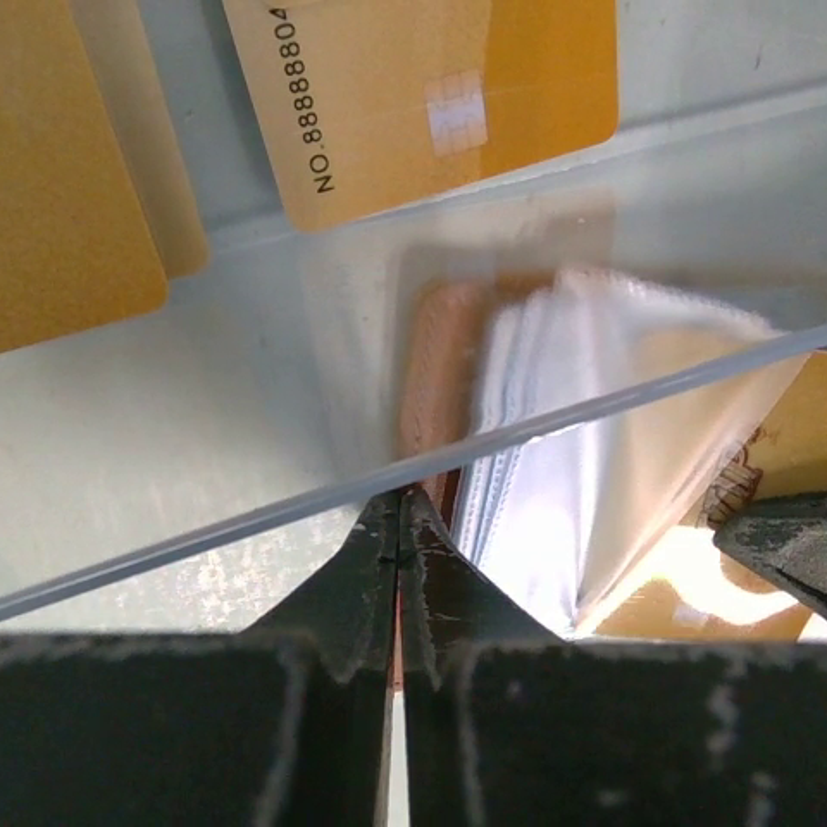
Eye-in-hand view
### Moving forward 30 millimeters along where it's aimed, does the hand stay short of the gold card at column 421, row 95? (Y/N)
N

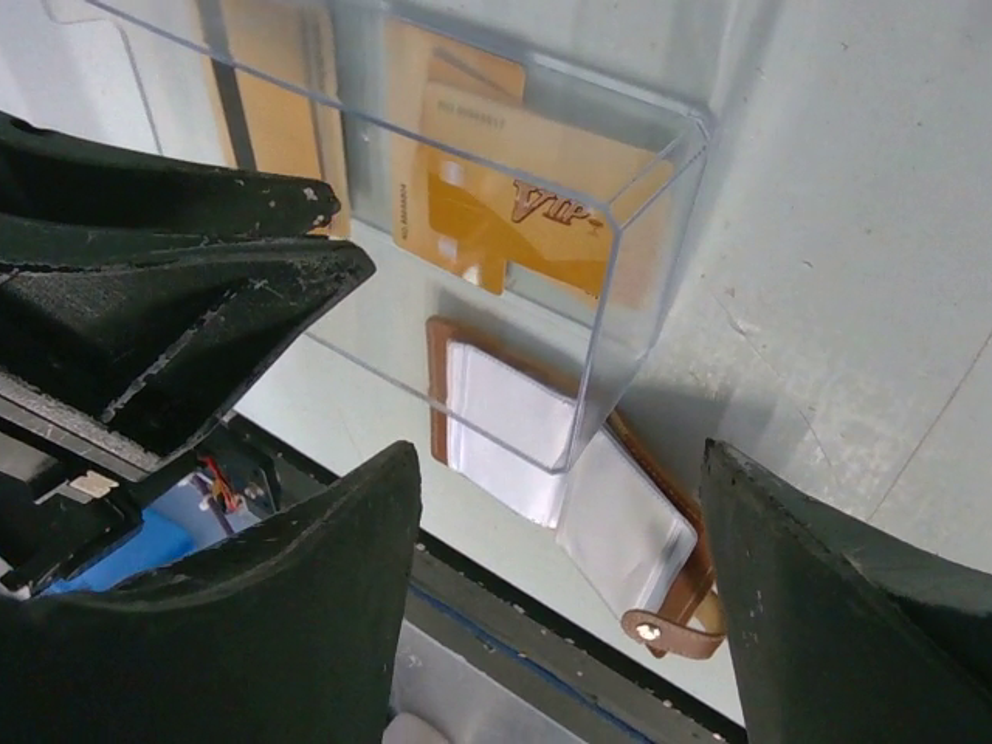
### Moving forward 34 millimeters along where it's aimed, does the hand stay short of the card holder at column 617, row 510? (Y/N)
Y

